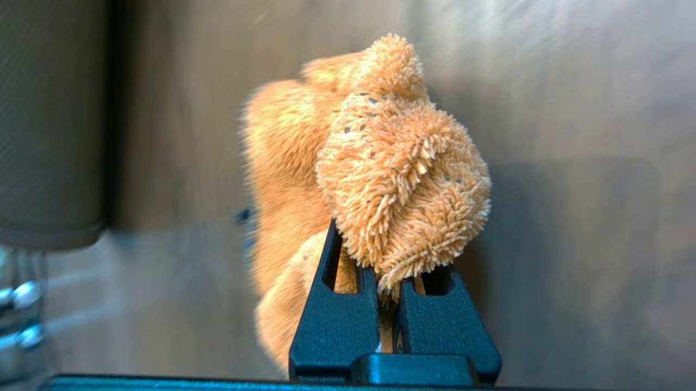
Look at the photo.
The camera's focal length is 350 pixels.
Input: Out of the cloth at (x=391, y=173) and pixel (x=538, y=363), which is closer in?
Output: The cloth at (x=391, y=173), it seems.
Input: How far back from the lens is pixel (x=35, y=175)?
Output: Somewhere near 28.4 cm.
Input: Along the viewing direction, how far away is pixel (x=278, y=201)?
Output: I'd estimate 13.1 cm.
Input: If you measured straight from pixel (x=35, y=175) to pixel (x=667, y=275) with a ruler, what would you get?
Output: That's roughly 39.5 cm.
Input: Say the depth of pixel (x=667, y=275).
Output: Around 9.0 cm.
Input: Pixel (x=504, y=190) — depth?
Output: Close to 11.4 cm.
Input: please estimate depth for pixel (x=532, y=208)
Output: About 10.9 cm.
